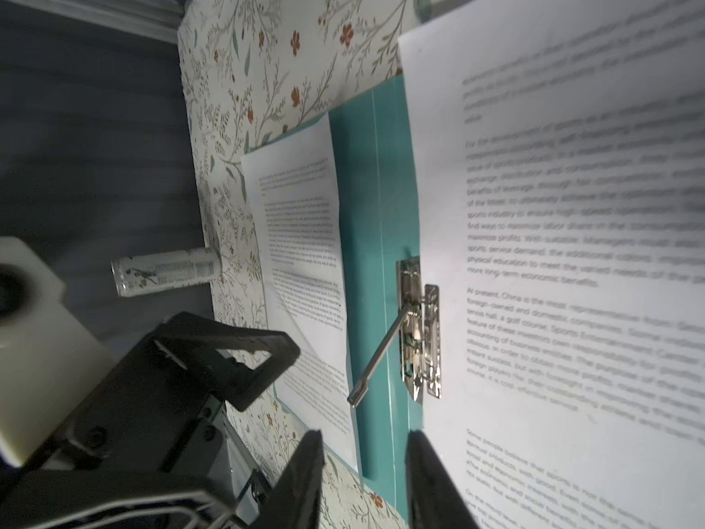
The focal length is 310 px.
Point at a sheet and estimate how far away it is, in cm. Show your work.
Location: (289, 170)
Edge pixels: (284, 139), (329, 447)
Apparent span = √((329 − 284)² + (447 − 139)²) = 311 px
Actual span ≈ 30.0 cm
Distance from the camera = focal length × actual span / apparent span = 310 × 30.0 / 311 = 29.9 cm
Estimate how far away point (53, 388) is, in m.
0.14
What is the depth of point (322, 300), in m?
0.30
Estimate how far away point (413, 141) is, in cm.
18.1
